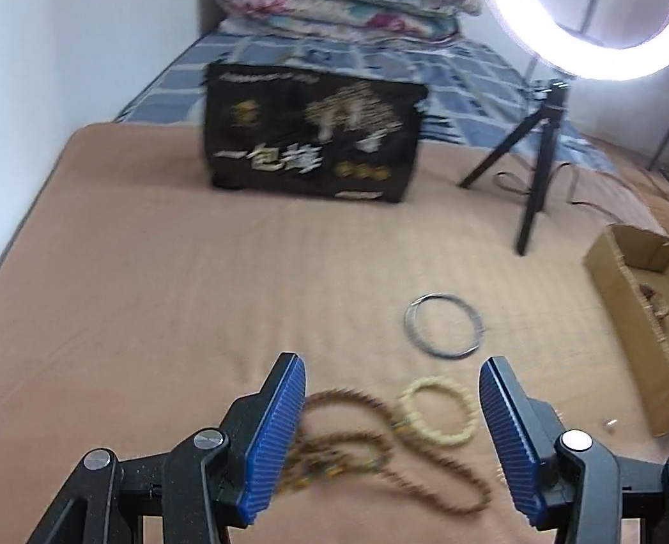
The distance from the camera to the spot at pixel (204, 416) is 26.0 centimetres.
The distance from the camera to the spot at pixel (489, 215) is 46.9 centimetres.
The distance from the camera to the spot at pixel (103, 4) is 41.8 centimetres.
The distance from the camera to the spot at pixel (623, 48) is 27.1 centimetres.
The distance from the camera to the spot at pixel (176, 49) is 78.8 centimetres.
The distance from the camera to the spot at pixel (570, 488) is 6.0 centimetres.
